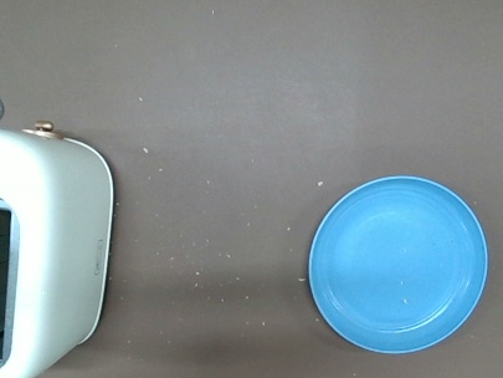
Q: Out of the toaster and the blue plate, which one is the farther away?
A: The blue plate
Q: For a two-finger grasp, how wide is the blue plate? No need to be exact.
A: 8 inches
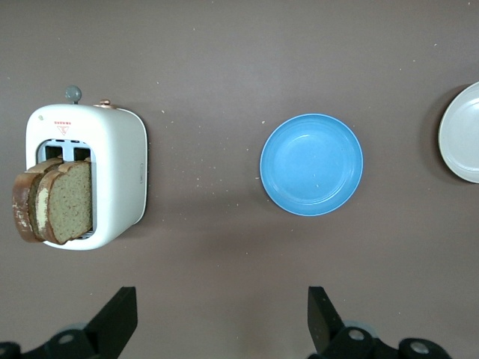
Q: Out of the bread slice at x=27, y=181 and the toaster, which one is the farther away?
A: The toaster
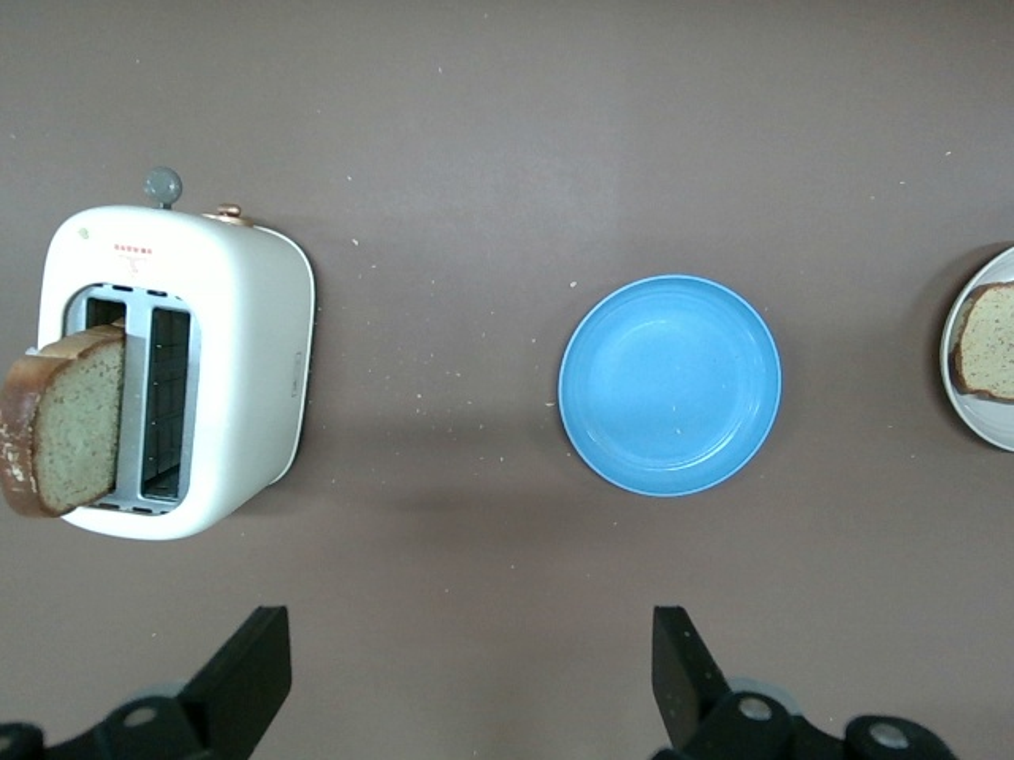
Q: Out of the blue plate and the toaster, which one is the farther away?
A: The blue plate
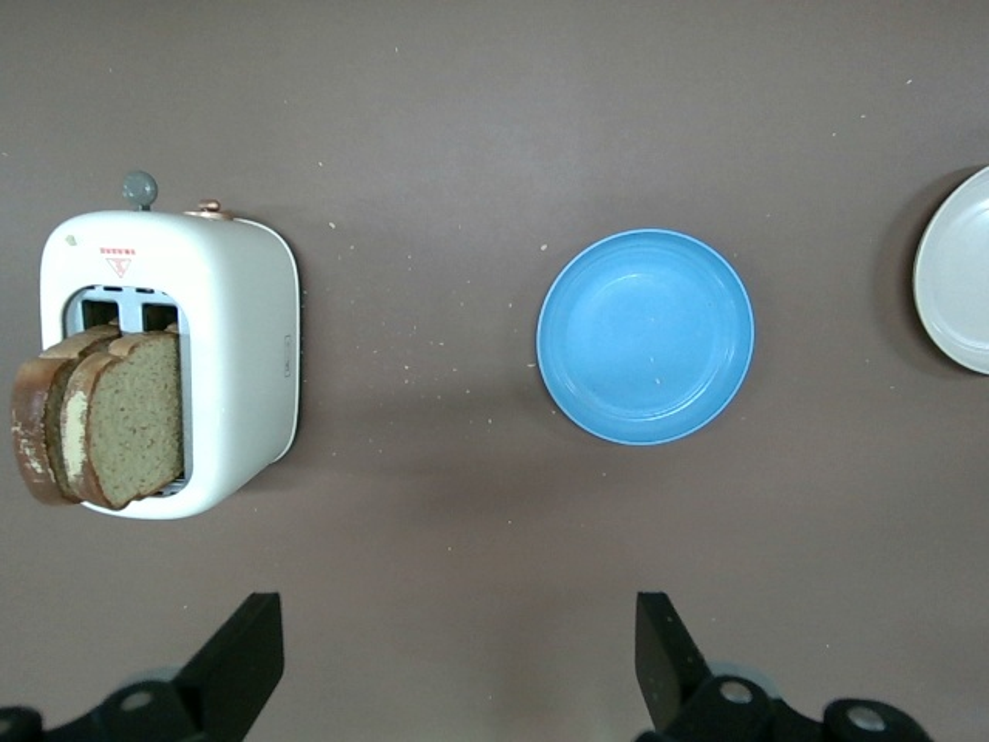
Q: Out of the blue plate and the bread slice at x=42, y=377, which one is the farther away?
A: The blue plate
